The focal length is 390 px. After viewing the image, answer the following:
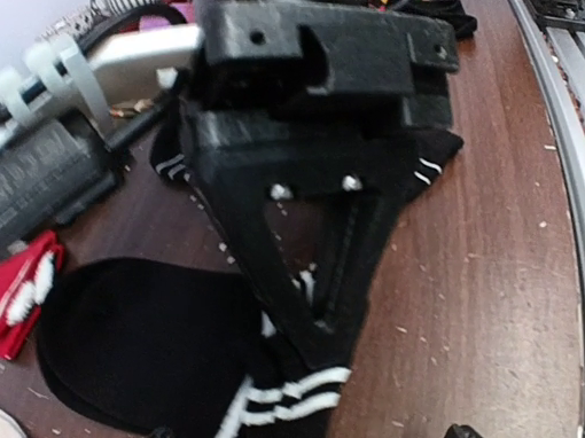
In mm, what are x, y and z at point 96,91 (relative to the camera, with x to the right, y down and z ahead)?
(-51, -34, 89)

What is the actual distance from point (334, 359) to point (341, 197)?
5.4 centimetres

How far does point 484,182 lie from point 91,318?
0.663 ft

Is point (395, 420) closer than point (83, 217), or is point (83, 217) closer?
point (395, 420)

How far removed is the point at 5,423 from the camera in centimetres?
14.1

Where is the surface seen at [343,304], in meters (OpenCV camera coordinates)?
(0.016, 0.027, 0.120)

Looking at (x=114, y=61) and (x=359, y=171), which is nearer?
(x=114, y=61)

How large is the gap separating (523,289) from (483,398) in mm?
49

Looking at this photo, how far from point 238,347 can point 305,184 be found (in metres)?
0.076

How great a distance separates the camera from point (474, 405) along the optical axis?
4.45 inches

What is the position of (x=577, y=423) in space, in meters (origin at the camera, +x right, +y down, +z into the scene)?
(0.101, 0.070, 0.096)

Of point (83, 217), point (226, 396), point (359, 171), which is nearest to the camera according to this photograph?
point (359, 171)

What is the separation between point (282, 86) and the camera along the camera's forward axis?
3.38 inches

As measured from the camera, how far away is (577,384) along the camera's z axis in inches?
4.12

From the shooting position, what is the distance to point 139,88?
0.346ft

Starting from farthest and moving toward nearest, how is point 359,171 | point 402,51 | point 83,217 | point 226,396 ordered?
point 83,217 > point 226,396 > point 359,171 > point 402,51

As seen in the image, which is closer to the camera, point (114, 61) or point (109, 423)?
point (114, 61)

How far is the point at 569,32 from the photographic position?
26.1 centimetres

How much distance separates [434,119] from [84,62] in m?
0.089

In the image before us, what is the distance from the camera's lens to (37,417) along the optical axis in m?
0.148

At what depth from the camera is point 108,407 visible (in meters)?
0.137

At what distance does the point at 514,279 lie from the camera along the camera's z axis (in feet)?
0.456

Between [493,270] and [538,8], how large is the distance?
29.1 cm
